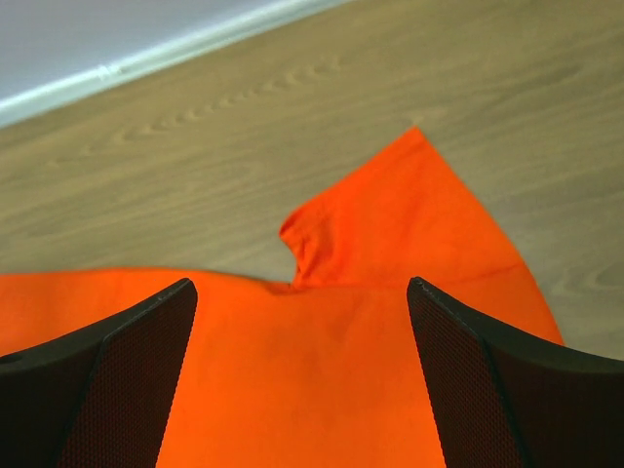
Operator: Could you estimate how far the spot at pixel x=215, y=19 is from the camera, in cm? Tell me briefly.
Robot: The distance from the camera to the spot at pixel x=215, y=19 is 38.2 cm.
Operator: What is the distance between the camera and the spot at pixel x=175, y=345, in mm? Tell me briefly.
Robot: The range from the camera to the spot at pixel x=175, y=345 is 129 mm.
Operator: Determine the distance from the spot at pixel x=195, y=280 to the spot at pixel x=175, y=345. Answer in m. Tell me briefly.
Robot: distance from the spot at pixel x=195, y=280 to the spot at pixel x=175, y=345 is roughly 0.239 m
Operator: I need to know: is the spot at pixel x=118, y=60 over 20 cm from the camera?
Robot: Yes
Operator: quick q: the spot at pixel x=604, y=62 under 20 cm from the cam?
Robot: No
